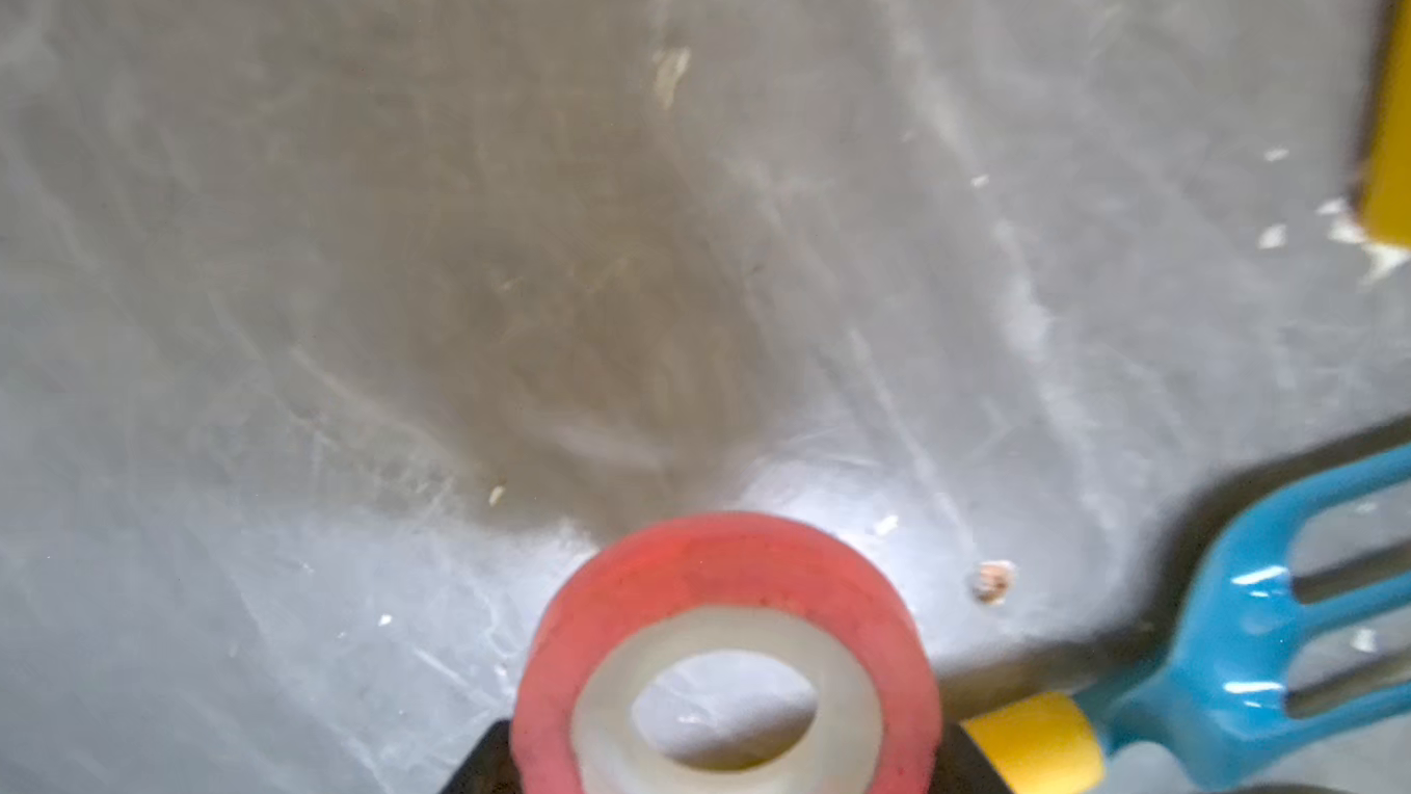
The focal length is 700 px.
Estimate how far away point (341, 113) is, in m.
0.103
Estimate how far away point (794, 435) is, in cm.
13.0
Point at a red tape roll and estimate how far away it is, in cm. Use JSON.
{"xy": [730, 563], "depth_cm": 8.3}
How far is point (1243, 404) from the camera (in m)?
0.145
